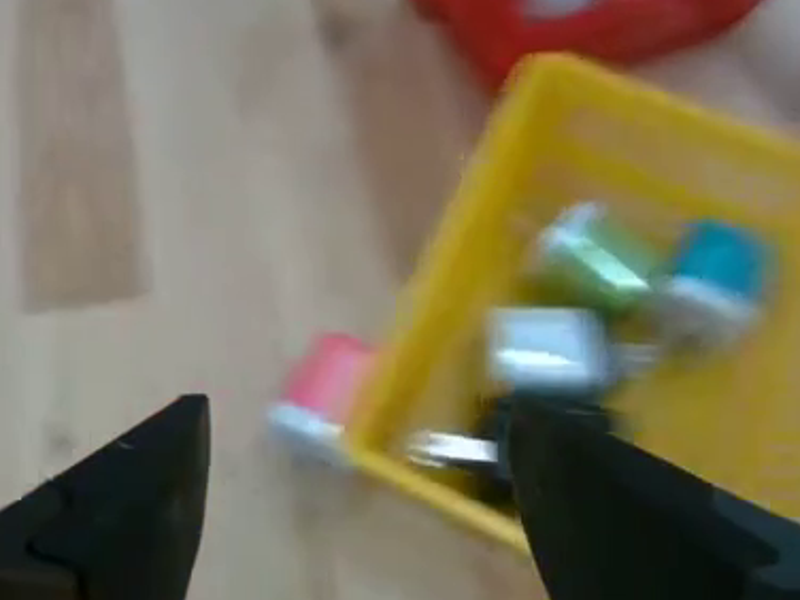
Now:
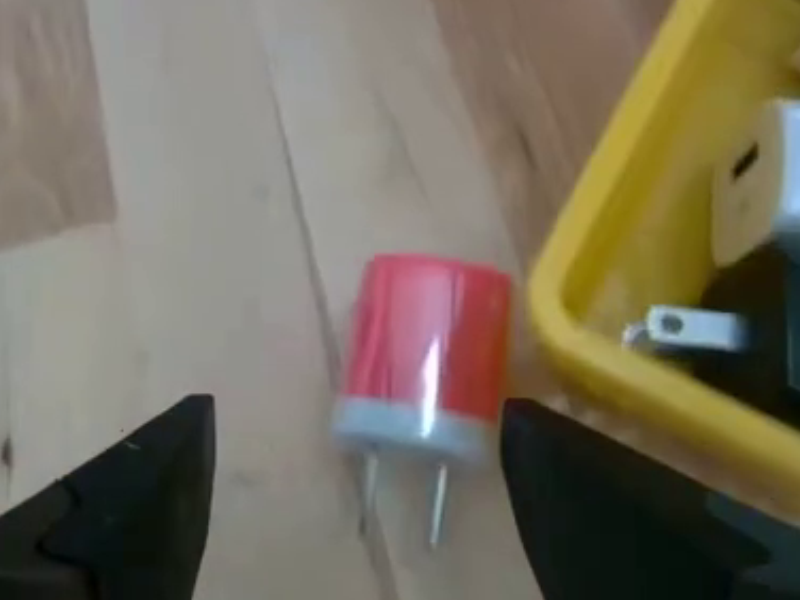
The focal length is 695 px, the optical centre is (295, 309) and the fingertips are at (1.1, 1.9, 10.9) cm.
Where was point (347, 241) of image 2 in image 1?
[302, 321]
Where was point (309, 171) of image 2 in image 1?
[280, 274]
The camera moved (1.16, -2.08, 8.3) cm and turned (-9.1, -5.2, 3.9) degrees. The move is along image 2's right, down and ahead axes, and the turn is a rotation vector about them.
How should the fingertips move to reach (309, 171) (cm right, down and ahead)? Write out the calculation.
In image 1: (280, 274)
Lens distortion: small
Without the rotation = (280, 274) rotated by (9.1, 5.2, -3.9) degrees = (337, 160)
Shift in x = 337 - 309 = 28 px
Pixels from centre = 337 - 295 = 42 px
Depth = (focal length * move right - pixels from centre * move ahead) / shift = (695 * 1.16 - 42 * 8.3) / 28 = (806.2 - 348.6) / 28 = 457.6 / 28 = 16.3 cm
Right of the camera = (x - centre x) * depth / focal length = (309 - 295) * 16.3 / 695 = 0.3 cm
Down from the camera = (y - centre y) * depth / focal length = (171 - 309) * 16.3 / 695 = -3.2 cm
Offset = (right, down, depth) - fingertips = (0.3, -3.2, 16.3) - (1.1, 1.9, 10.9) = (-0.8, -5.1, 5.4) cm
Would the fingertips close on that exact spot? no
